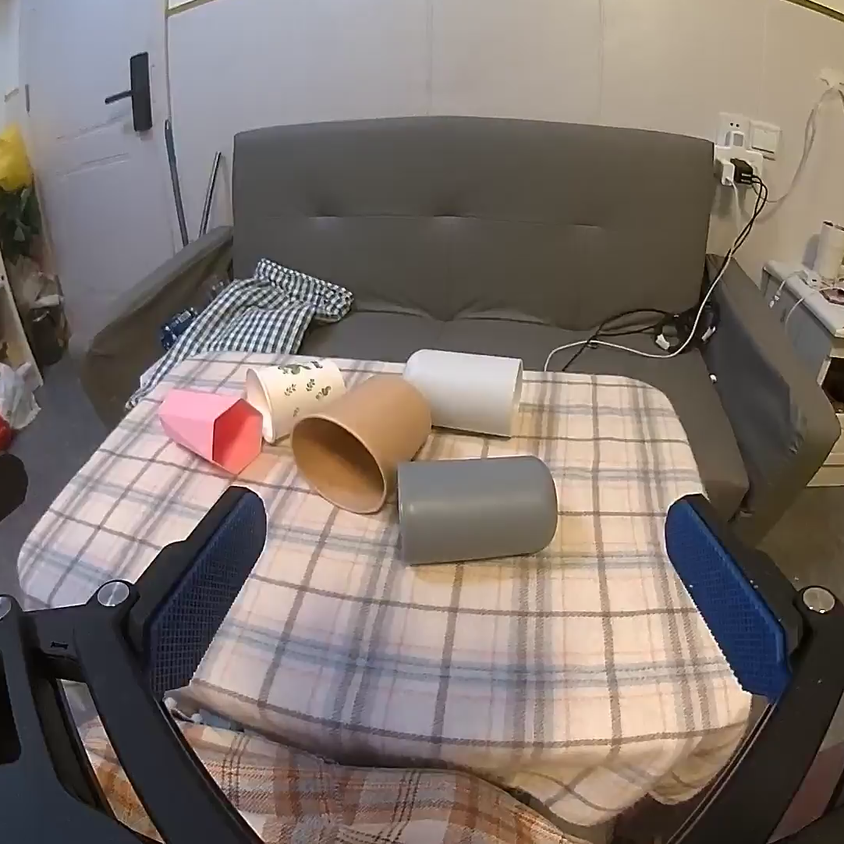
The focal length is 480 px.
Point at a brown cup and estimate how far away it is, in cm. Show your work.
Position in the image: (335, 469)
Edge pixels: (319, 495), (398, 377)
Span in the image = sqrt((398 - 319)**2 + (495 - 377)**2) = 142 px
Physical span ~ 11.7 cm
Depth = focal length * physical span / span in the image = 480 * 11.7 / 142 = 39.5 cm
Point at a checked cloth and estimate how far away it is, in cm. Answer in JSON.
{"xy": [569, 673], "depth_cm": 23.9}
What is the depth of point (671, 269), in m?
0.98
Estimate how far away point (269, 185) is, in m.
1.06
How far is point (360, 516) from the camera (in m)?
0.35
